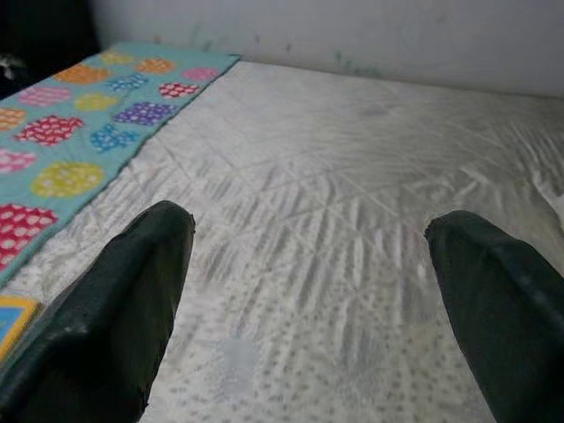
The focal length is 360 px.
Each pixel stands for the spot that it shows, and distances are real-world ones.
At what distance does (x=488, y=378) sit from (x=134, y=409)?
2.81 inches

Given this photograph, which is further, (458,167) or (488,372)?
(458,167)

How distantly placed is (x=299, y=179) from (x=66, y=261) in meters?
0.447

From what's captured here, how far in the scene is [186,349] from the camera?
46.2cm

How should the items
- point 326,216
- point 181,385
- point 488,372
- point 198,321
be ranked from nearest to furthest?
1. point 488,372
2. point 181,385
3. point 198,321
4. point 326,216

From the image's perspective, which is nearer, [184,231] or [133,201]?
[184,231]

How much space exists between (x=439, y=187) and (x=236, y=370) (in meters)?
0.568

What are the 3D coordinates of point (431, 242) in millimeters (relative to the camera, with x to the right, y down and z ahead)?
(43, 9, 105)

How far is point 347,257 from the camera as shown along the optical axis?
1.965 feet

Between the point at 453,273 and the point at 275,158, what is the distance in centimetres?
75.1

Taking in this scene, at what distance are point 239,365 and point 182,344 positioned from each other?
0.080 m

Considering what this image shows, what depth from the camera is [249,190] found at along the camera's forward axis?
72.8cm

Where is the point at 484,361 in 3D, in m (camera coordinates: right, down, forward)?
(0.043, 0.032, 0.077)

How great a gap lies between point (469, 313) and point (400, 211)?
0.649 meters

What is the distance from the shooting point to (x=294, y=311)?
0.513 m

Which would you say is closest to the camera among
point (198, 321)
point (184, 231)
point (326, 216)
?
point (184, 231)

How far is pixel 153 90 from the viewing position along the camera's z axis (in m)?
1.084

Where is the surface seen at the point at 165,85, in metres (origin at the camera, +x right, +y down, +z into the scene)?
(-0.358, -0.383, 1.111)

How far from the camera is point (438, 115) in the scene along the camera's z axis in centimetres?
105.6

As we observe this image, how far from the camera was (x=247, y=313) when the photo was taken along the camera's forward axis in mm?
507

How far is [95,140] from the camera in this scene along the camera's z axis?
850 mm

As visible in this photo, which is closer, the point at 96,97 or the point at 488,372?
the point at 488,372

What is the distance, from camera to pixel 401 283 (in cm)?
56.4
